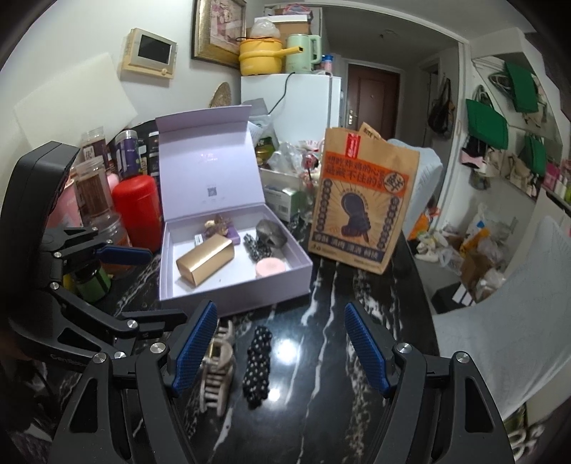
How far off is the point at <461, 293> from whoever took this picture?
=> About 105.4 centimetres.
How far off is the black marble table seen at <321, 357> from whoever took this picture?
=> About 25.2 centimetres.
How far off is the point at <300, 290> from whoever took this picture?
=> About 33.4 centimetres.
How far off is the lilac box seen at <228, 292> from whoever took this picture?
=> About 28.2 centimetres.
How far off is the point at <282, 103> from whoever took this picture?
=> About 92.9 centimetres.
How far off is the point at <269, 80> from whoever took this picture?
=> About 86.6 centimetres.
